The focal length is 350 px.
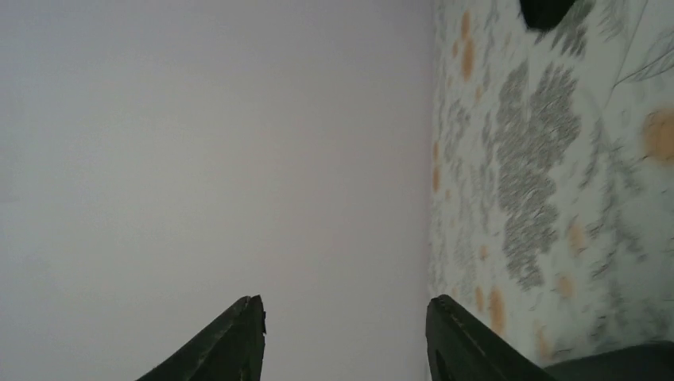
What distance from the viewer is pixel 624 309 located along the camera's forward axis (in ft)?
0.47

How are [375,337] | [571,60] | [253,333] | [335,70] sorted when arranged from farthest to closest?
[375,337] > [335,70] > [571,60] > [253,333]

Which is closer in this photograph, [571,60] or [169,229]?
[571,60]

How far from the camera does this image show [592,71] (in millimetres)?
162

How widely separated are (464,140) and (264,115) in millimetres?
309

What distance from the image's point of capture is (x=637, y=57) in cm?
13.6

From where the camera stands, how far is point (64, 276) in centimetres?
56.6

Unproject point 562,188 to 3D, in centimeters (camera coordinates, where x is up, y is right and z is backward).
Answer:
(0.1, 12.2, -18.5)

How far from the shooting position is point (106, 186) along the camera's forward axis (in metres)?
0.55

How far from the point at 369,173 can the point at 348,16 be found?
0.24 meters

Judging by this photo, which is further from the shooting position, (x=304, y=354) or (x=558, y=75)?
(x=304, y=354)

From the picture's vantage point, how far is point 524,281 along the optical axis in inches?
8.92

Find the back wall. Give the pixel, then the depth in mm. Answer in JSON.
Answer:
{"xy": [199, 143], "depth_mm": 539}

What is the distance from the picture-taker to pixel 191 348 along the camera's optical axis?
0.207 ft

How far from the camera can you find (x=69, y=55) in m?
0.53

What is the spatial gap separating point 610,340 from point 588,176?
0.243 feet

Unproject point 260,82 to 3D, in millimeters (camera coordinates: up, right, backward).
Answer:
(164, -120, -529)

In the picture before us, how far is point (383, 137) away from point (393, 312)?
27.9 cm
